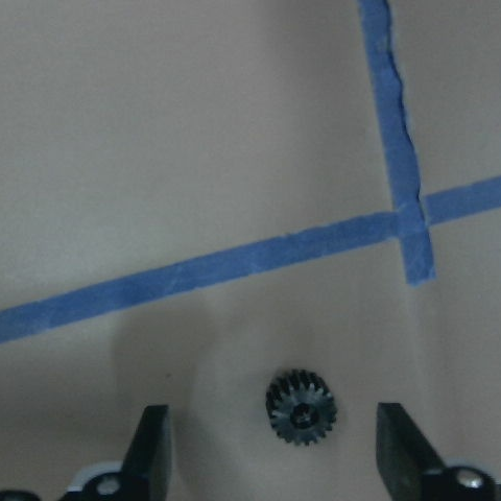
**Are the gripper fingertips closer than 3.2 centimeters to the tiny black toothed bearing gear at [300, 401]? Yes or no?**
Yes.

